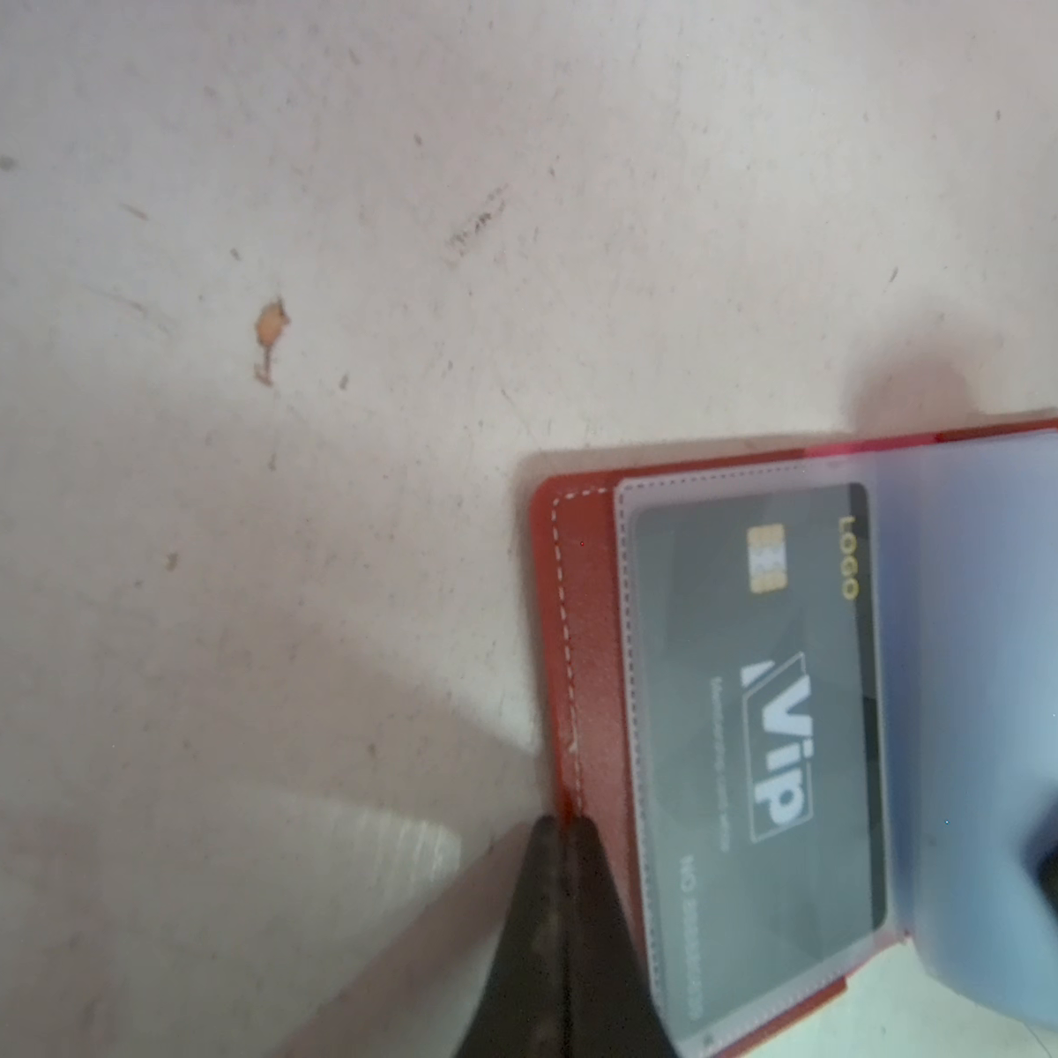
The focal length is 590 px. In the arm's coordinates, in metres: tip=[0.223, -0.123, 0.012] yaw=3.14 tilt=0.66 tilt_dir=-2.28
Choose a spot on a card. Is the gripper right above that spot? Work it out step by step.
Card: at (752, 659)
Going straight down, the gripper lands at: (551, 845)
Offset right in the picture ≈ 0.036 m
Offset up in the picture ≈ 0.027 m
Picture right, in the arm's axes = (cos(yaw), sin(yaw)) = (cos(3.14), sin(3.14)) = (-1.000, 0.002)
Picture up, in the arm's axes = (-sin(yaw), cos(yaw)) = (-0.002, -1.000)
Move = offset right × picture right + offset up × picture up = 0.036 × (-1.000, 0.002) + 0.027 × (-0.002, -1.000) = (-0.036, -0.027) m
Goal = tip + move = (0.223, -0.123) + (-0.036, -0.027) = (0.187, -0.150) m
Distance to move = √((-0.036)² + (-0.027)²) = 0.045 m
Lined up (within 0.02 m)? 0.045 ≥ 0.02, so no
